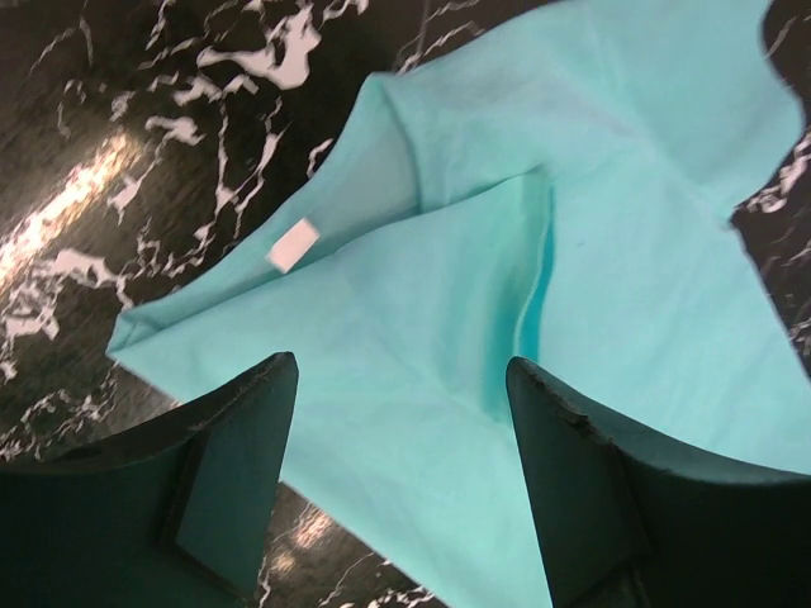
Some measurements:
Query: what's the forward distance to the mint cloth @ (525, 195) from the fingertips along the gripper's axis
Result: 15.9 cm
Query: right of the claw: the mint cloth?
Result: Yes
